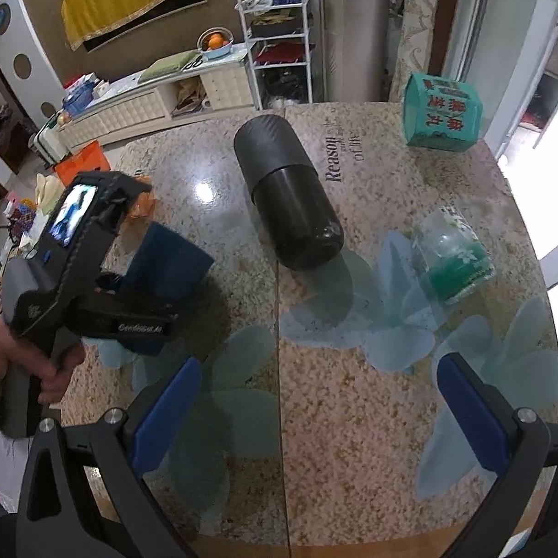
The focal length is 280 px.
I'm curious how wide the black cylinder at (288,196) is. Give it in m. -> Roughly 0.068m.
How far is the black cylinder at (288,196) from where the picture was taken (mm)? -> Maybe 247mm.
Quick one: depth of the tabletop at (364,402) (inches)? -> About 9.3in from the camera.
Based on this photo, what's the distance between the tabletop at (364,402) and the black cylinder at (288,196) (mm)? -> Around 200mm, point to point.
